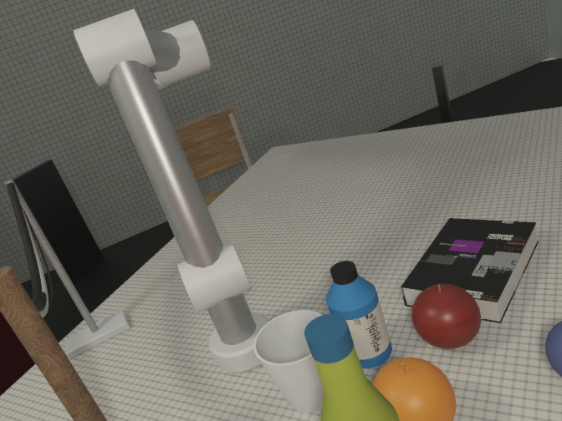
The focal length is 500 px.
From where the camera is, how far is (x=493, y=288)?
0.620 metres

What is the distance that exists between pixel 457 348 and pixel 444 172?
19.65 inches

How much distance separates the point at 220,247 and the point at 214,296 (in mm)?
63

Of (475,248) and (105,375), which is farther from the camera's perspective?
(105,375)

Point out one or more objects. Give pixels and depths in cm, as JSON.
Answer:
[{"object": "book", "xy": [476, 262], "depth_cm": 67.4}, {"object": "bottle", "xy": [360, 313], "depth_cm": 57.4}, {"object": "cup", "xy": [290, 347], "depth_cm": 61.6}]

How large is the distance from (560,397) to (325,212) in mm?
578

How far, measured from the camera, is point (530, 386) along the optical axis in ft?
1.713

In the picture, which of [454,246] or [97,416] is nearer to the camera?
[97,416]

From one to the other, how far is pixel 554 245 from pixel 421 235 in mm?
194

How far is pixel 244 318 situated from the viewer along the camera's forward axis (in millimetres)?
664

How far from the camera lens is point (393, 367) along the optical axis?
50.0 cm

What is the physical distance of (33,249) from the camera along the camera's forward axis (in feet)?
2.205

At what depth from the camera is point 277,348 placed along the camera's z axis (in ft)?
1.991

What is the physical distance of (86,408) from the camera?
52.1cm

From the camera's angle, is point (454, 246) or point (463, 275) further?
point (454, 246)

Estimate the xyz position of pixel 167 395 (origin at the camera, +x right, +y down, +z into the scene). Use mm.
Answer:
(-155, 253, 672)

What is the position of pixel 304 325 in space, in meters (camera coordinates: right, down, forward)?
(0.029, 0.140, 0.607)

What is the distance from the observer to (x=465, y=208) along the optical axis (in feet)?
2.853
